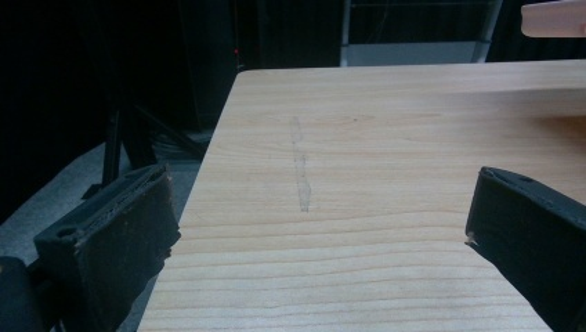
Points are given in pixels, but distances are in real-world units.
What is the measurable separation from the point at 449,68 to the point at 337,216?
0.417 m

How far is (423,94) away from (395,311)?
343mm

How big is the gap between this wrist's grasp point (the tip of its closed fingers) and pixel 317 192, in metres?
0.166

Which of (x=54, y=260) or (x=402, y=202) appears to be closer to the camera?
(x=54, y=260)

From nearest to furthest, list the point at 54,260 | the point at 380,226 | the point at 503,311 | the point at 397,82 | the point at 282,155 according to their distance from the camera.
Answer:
1. the point at 54,260
2. the point at 503,311
3. the point at 380,226
4. the point at 282,155
5. the point at 397,82

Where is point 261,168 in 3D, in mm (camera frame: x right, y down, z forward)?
(-32, 2, 312)

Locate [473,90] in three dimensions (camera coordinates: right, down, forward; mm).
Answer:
(267, -112, 441)

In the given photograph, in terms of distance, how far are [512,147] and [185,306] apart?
349mm

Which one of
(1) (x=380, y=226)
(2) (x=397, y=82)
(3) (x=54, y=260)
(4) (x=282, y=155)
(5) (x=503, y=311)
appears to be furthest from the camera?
(2) (x=397, y=82)

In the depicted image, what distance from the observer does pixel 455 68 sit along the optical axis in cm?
52.1

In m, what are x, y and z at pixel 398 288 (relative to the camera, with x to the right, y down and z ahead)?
(0.070, 0.081, 0.199)

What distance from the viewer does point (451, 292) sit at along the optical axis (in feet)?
0.639

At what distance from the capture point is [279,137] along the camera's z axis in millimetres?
359

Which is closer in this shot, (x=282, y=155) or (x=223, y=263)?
(x=223, y=263)

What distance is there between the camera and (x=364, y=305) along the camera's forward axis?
19.1cm

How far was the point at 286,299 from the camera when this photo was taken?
0.196 m

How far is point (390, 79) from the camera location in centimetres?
49.0

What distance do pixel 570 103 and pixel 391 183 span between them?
31.1 centimetres

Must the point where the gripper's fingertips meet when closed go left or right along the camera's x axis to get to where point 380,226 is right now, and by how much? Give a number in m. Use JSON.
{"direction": "right", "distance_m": 0.062}

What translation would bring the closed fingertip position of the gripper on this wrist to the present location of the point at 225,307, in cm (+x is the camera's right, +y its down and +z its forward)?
(-5.3, 8.3, 7.8)

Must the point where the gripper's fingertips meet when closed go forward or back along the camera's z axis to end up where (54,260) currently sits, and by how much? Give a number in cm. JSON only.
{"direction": "back", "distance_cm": 5.8}

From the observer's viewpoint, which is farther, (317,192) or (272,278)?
(317,192)

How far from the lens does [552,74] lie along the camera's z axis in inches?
18.90

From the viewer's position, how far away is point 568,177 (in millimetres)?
277

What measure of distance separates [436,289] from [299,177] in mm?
152

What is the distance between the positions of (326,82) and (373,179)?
0.250 meters

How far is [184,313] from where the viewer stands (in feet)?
0.621
